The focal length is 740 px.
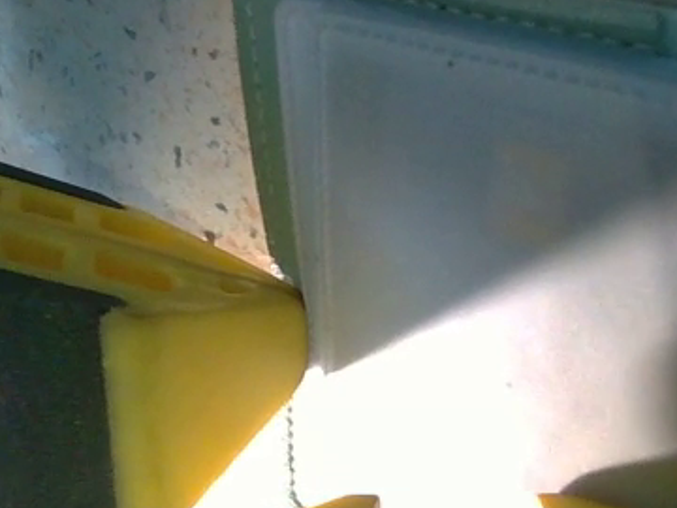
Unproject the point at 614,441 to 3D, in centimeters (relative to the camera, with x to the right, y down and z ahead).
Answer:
(3.1, 2.1, 8.0)

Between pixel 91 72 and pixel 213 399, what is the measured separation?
3.03 inches

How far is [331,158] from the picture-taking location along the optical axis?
0.314 feet

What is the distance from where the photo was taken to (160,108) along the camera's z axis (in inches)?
5.28

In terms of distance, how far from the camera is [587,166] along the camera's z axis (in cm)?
7.0

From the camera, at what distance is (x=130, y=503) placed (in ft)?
0.307

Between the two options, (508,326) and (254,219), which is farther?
(254,219)

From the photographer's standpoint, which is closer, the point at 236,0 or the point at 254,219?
the point at 236,0

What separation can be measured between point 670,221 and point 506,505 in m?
0.049

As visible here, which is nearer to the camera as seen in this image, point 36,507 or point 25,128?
point 36,507

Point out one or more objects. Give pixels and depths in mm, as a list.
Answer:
- pocket [538, 230]: 77 mm

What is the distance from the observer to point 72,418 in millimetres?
88

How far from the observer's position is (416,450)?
0.106 m

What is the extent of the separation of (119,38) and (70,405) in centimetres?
7.3

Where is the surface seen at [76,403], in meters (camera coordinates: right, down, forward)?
(-0.029, 0.017, 0.088)

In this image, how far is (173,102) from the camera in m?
0.131

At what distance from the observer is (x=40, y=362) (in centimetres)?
8.5
